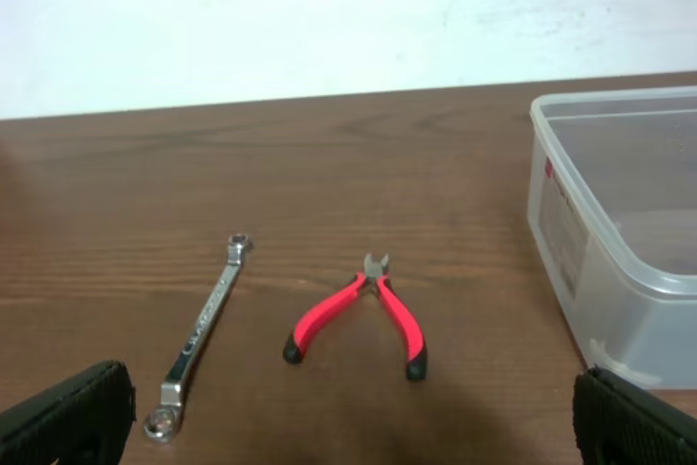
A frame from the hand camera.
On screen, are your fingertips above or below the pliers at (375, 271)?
below
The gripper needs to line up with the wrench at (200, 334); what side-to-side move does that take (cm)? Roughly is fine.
left: 10 cm
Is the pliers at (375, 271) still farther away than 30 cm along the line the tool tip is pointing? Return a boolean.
false
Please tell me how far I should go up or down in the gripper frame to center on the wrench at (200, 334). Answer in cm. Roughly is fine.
down: 12 cm
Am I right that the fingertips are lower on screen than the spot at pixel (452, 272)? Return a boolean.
true
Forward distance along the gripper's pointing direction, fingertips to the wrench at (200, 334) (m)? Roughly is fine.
about 0.17 m
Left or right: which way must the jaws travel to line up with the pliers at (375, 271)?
right
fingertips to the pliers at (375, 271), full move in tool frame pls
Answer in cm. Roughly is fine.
right: 2 cm; down: 10 cm; forward: 22 cm
